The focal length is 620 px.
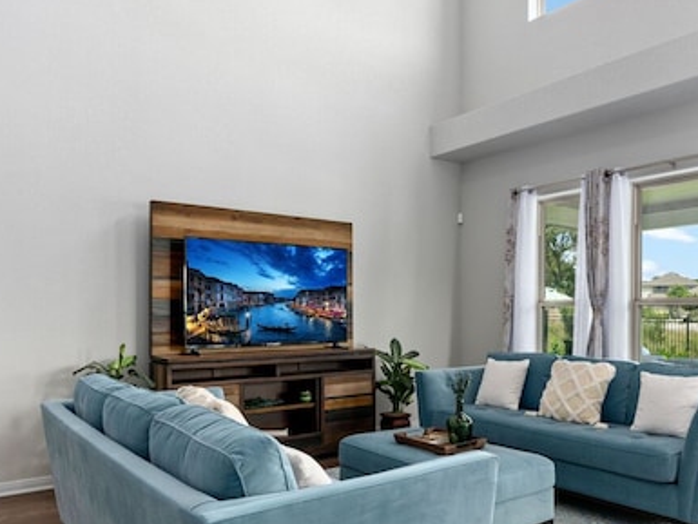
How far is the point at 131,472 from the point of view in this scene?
6.09 feet

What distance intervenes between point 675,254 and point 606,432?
2083mm

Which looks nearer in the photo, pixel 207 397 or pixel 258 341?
pixel 207 397

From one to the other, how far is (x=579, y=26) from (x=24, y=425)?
5478 mm

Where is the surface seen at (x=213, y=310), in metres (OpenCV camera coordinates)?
(-1.04, 0.39, 4.95)

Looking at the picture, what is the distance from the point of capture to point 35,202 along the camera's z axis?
4576 millimetres

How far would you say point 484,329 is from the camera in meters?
6.36

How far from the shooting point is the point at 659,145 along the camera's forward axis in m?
4.92

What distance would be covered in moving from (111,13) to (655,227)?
4.55m

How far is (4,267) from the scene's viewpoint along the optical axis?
14.6 ft

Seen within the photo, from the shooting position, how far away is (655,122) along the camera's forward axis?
4.95 metres

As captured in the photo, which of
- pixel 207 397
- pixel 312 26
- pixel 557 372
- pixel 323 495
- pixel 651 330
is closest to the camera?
pixel 323 495

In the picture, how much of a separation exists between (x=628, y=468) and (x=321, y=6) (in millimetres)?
4754

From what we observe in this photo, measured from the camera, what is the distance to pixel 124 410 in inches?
92.6

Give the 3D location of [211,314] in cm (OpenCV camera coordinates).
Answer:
(-105, 42, 494)

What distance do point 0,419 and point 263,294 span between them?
202 cm

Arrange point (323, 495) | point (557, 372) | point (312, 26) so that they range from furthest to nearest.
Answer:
point (312, 26), point (557, 372), point (323, 495)

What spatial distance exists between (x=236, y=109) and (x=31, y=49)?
4.82 feet

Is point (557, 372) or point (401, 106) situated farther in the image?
point (401, 106)

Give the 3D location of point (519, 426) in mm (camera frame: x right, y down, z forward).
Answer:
(1112, 1076, 3899)

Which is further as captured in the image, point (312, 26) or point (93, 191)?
point (312, 26)

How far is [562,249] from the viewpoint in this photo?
586 centimetres

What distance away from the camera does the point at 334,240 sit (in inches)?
224
